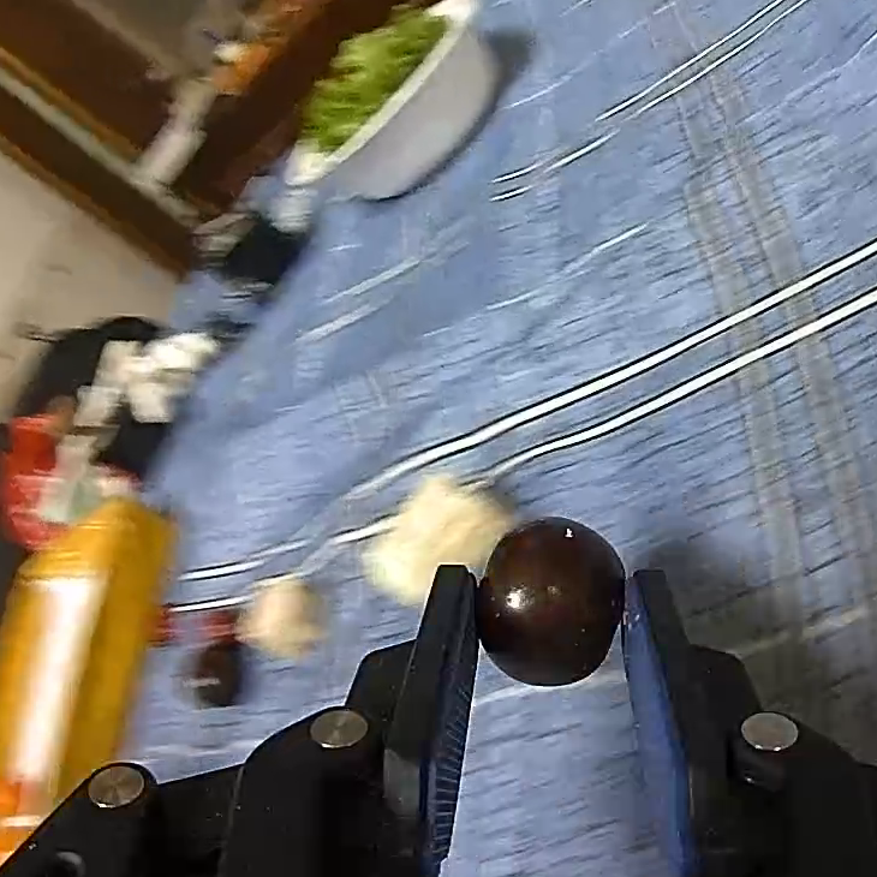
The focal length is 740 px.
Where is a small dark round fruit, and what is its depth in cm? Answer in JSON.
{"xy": [553, 616], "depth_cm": 11.4}
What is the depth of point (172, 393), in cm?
50.0
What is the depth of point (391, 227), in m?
0.396
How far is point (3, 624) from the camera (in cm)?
107.3
